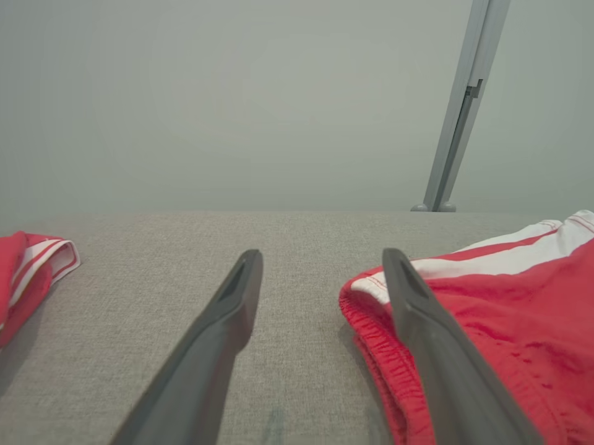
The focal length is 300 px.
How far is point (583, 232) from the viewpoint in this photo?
276mm

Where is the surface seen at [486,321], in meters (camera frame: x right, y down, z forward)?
(0.099, 0.052, 0.146)

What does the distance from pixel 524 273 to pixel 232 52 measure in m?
0.538

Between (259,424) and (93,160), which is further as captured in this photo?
(93,160)

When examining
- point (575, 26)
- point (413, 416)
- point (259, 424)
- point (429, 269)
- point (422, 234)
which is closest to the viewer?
point (413, 416)

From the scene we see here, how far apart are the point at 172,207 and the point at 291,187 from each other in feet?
0.830

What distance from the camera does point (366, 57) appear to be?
53.5 centimetres

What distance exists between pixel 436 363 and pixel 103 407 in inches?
6.97

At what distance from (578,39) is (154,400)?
809mm

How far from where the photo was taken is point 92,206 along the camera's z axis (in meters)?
0.670

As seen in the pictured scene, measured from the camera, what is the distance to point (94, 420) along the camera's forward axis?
0.155 m

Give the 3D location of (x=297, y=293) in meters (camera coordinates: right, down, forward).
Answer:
(0.001, 0.054, 0.230)

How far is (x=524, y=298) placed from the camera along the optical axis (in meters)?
0.195

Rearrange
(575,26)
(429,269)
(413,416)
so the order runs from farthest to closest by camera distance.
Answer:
(575,26)
(429,269)
(413,416)

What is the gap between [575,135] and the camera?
59.3 centimetres

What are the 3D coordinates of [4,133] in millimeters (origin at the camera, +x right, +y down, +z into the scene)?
(-535, -163, 595)

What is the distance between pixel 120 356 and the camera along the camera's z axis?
187mm

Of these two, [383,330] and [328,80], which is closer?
[383,330]

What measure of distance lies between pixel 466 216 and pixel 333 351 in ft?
0.903

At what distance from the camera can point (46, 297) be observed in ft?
0.771

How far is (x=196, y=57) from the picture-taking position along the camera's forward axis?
0.538 meters

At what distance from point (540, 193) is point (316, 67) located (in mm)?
594

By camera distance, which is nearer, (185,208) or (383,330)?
(383,330)
